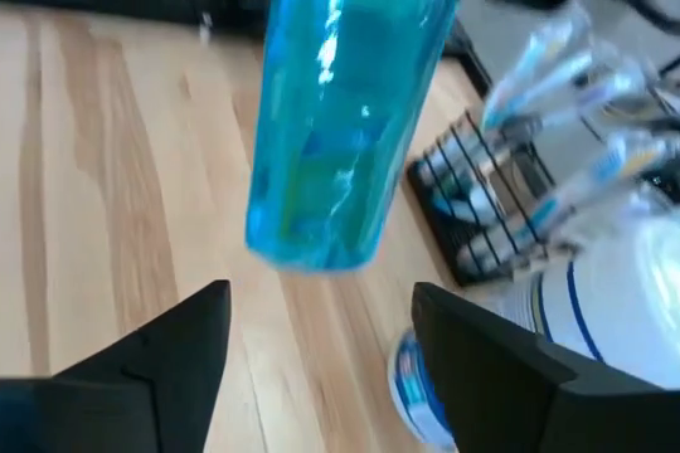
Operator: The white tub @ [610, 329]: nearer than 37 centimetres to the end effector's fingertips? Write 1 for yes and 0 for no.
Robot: 1
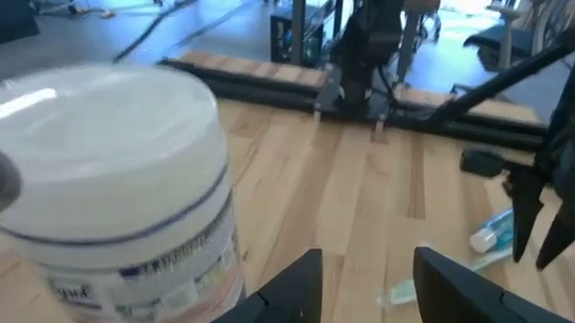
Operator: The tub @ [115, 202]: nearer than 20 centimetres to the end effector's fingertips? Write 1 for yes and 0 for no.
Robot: 1
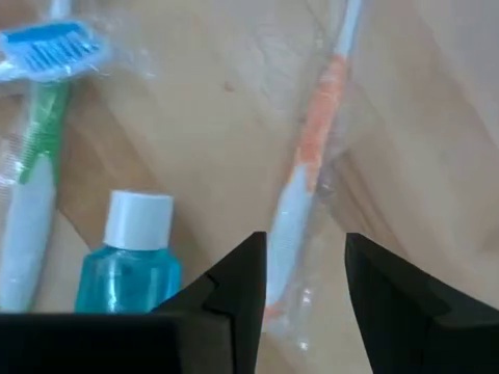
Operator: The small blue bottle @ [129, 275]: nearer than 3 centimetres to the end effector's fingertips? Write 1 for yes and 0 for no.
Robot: 0
